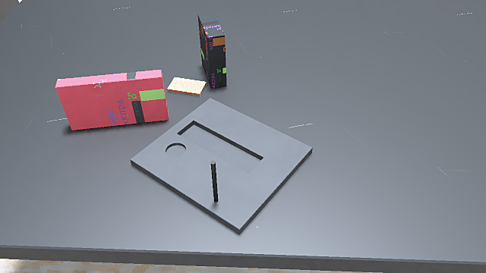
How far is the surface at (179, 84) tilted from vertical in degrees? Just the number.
90
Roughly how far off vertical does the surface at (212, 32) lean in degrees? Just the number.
89
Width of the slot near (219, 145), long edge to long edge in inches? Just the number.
1.4
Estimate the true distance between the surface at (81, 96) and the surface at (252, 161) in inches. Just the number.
10.0
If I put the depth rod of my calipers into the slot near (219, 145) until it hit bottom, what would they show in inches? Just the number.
0.3
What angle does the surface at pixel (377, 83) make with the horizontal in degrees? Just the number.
0
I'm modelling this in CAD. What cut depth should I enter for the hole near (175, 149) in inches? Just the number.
0.2
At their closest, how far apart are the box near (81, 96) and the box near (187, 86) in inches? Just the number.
1.9
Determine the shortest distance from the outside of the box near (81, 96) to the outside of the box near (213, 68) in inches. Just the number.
3.4
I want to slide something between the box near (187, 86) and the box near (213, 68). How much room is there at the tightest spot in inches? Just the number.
0.2
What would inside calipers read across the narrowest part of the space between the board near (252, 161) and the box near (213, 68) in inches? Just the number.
1.4
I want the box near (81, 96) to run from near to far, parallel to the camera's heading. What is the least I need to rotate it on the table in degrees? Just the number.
81
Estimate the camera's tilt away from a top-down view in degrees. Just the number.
46
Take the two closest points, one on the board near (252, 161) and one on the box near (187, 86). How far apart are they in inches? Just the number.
1.0
